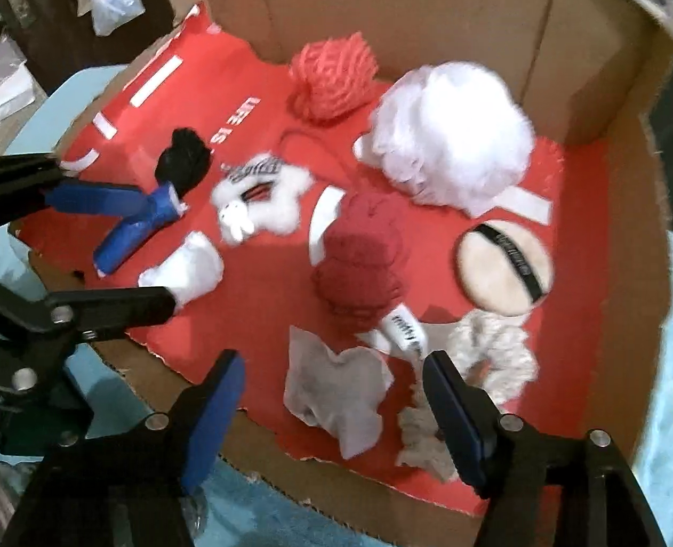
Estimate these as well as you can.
### What depth does the camera see the spot at pixel (541,25) at?
0.127 m

### By what amount is the spot at pixel (243,352) deeper than the grey-white tissue at pixel (335,395)?
0.029 m

### How far off is the grey-white tissue at pixel (335,395) from the spot at pixel (414,382)?
0.040 m

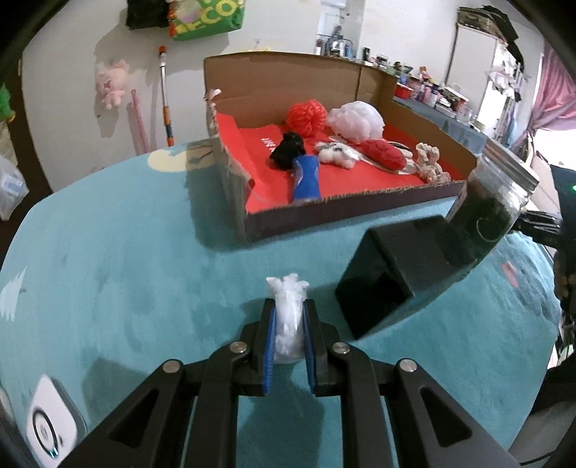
### What depth does the camera see the spot at pixel (203,318) at?
0.130 m

### How far off is the spot at pixel (420,243) from the cardboard box at pixel (281,90)?
0.337 m

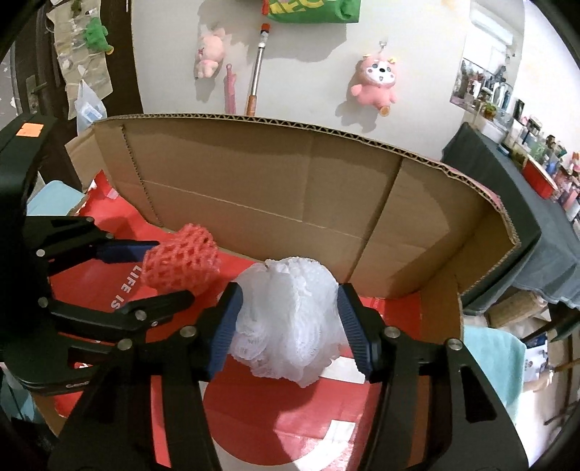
### What depth does the camera see the spot at pixel (369,84) at?
0.667 m

### How far off is the spot at pixel (178,150) from the spot at pixel (266,361)?
0.149 m

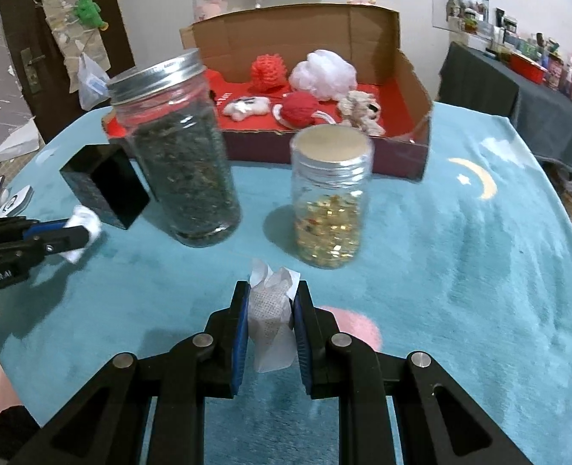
### What depth does the camera see the red-lined cardboard box at pixel (412,78) at?
0.213 m

### How far off is the red-lined cardboard box at pixel (412,78) from the dark jar at pixel (182,163)?
0.237 m

